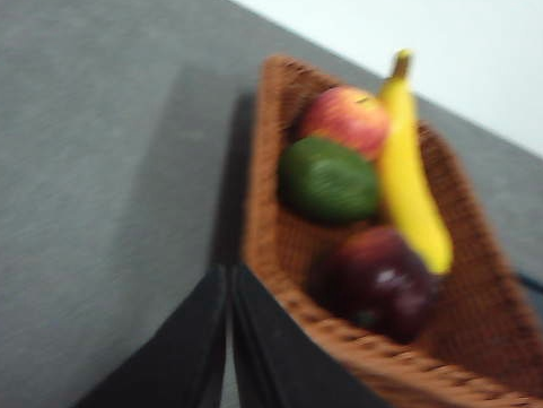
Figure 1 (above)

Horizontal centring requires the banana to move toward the left.
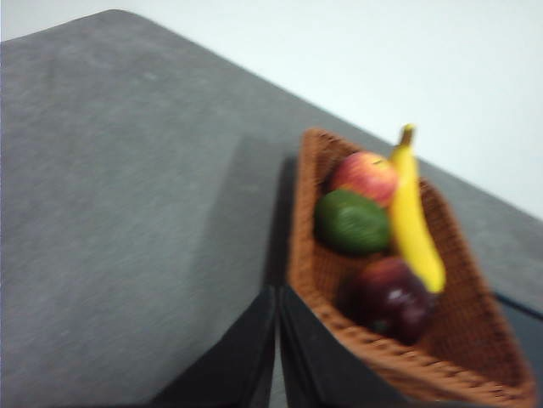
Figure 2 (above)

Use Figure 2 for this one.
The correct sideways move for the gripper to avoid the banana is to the left.
